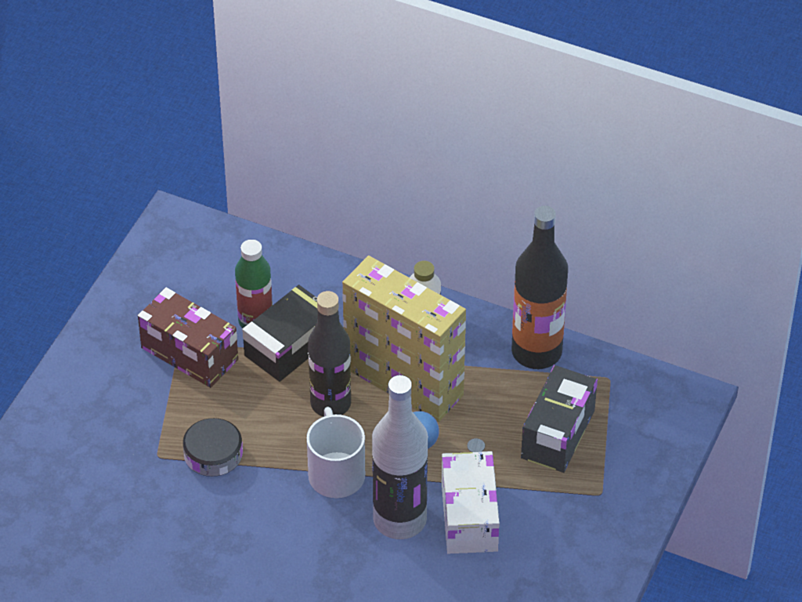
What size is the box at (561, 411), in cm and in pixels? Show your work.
Real size ≈ 14.4 cm
Edge pixels: (536, 463), (580, 374)
Apparent size = √((580 − 536)² + (463 − 374)²) = 99 px
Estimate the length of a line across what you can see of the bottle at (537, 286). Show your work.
Real size ≈ 7.4 cm
Edge pixels: (515, 285), (566, 288)
Apparent size = √((566 − 515)² + (288 − 285)²) = 51 px
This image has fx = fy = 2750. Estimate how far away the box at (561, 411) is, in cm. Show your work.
Depth = focal length × real size / apparent size = 2750 × 14.4 / 99 = 400.0 cm
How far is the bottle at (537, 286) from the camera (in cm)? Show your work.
Depth = focal length × real size / apparent size = 2750 × 7.4 / 51 = 399.0 cm
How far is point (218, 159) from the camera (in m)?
5.451
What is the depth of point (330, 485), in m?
3.898
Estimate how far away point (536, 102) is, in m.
4.154
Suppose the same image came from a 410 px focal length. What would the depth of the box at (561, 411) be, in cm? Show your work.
Depth = focal length × real size / apparent size = 410 × 14.4 / 99 = 59.6 cm
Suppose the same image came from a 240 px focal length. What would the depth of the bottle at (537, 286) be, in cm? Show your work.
Depth = focal length × real size / apparent size = 240 × 7.4 / 51 = 34.8 cm
